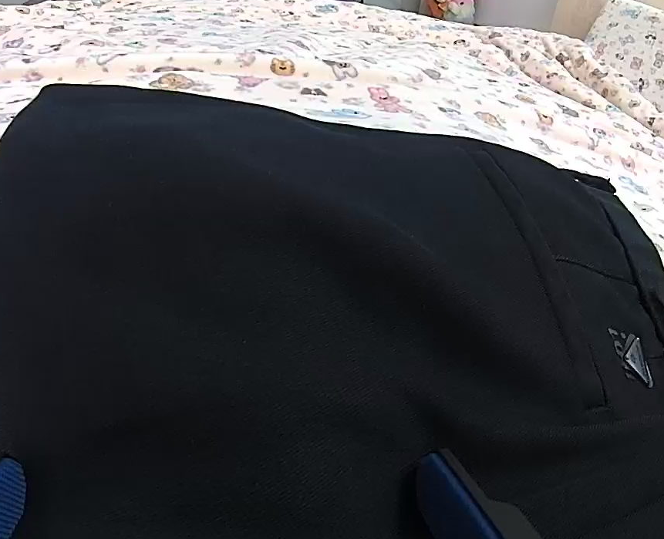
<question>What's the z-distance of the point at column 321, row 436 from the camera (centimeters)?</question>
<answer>About 10.5 cm.</answer>
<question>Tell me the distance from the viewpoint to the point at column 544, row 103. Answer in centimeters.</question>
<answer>About 67.0 cm.</answer>
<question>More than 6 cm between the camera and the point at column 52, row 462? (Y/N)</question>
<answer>Y.</answer>
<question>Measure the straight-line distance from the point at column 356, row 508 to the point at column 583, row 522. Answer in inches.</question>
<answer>About 2.8 in.</answer>
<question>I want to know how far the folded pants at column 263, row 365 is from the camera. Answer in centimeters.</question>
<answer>About 11.1 cm.</answer>
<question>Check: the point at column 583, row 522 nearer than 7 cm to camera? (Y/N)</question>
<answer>N.</answer>
